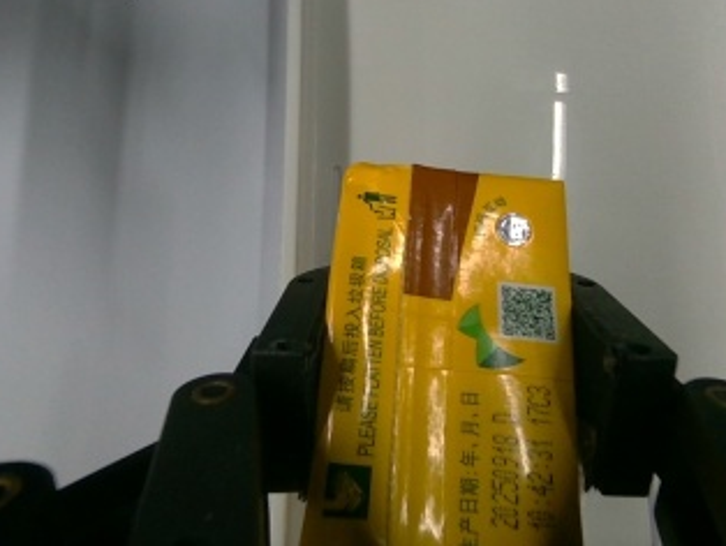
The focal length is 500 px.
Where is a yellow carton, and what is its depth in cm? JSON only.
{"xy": [447, 463], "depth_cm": 7.3}
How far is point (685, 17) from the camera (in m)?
0.23
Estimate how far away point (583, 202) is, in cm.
21.5
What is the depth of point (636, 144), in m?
0.22
